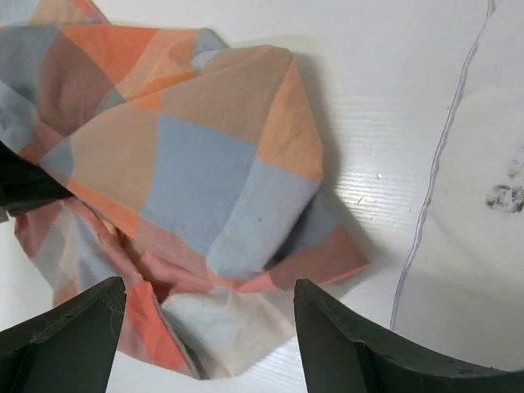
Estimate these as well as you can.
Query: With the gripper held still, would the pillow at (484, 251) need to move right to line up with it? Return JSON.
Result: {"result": false}
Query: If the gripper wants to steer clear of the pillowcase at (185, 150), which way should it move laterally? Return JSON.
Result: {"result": "right"}
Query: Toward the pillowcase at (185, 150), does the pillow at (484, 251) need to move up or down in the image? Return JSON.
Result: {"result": "up"}
